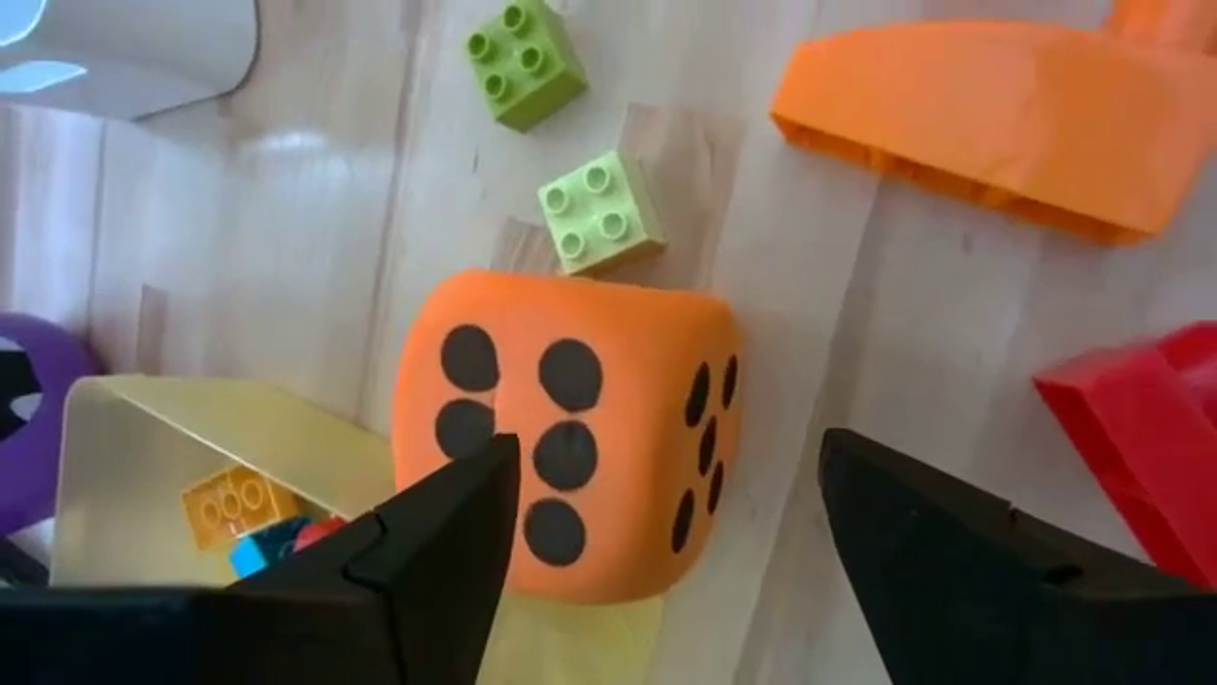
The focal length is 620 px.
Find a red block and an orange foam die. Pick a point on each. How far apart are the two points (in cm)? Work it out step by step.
Red block: at (1141, 438), depth ≈ 13.8 cm
Orange foam die: at (573, 438), depth ≈ 14.2 cm
Gap in the image plane ≈ 12.9 cm
Depth gap = 14.2 - 13.8 = 0.4 cm
Distance = √(gap in the image plane² + depth gap²) = √(12.9² + 0.4²) = 12.9 cm
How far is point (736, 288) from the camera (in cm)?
20.4
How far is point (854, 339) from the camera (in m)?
0.190
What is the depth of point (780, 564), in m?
0.205
